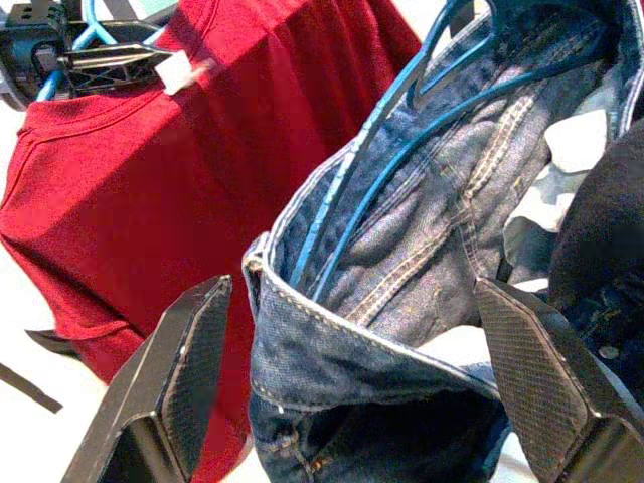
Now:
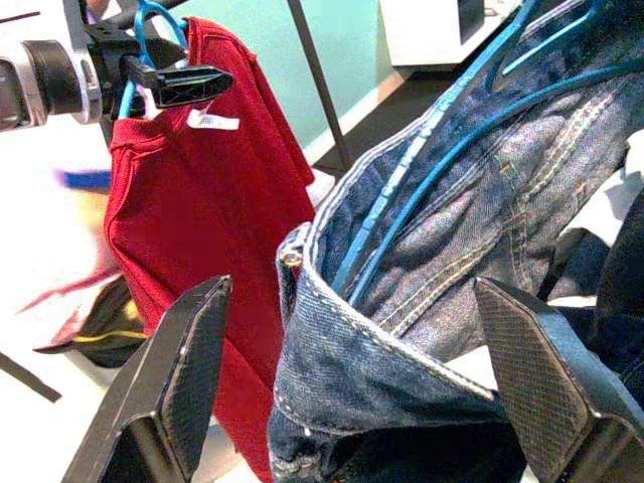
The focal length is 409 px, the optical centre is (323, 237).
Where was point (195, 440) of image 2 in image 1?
on the gripper
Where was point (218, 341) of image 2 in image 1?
on the gripper
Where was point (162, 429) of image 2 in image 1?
on the gripper
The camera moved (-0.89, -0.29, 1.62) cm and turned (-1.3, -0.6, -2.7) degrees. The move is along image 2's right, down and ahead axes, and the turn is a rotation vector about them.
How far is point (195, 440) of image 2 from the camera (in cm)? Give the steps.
Same point in image 1: it moves with the camera, so can't triangulate
Estimated depth ~ 8.0 cm
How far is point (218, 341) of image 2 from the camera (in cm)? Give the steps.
Same point in image 1: it moves with the camera, so can't triangulate
Estimated depth ~ 9.7 cm
